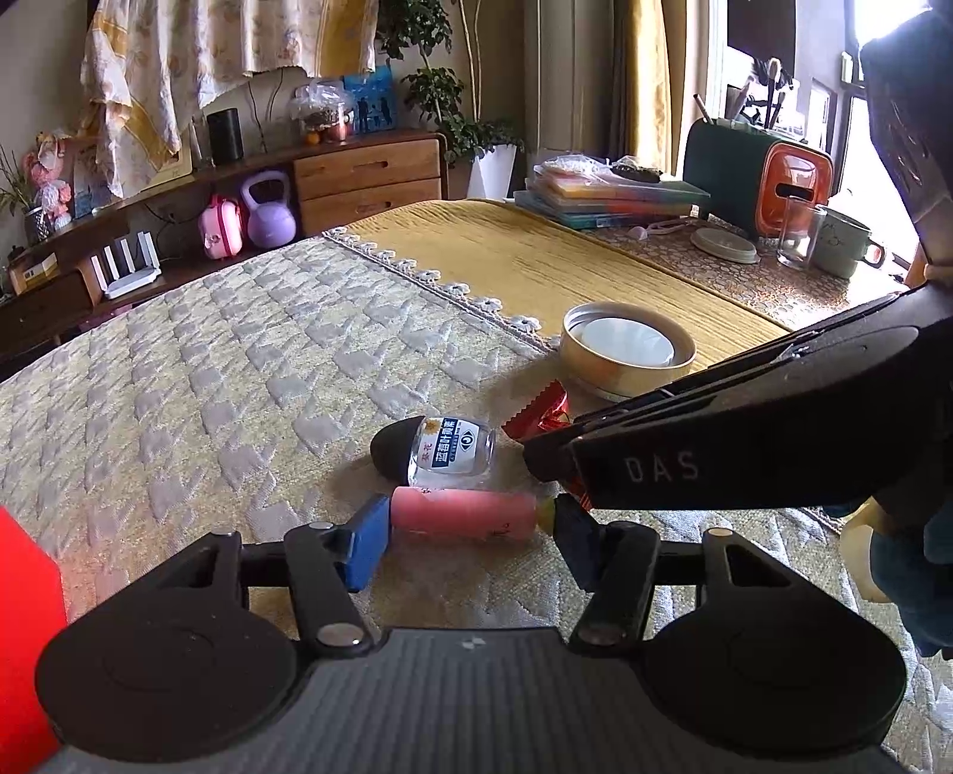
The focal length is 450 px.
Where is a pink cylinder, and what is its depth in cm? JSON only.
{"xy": [435, 511], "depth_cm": 15.4}
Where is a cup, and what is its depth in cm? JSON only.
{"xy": [802, 216], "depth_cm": 39.3}
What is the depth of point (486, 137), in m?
1.40
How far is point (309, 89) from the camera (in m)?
1.17
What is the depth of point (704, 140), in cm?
43.9
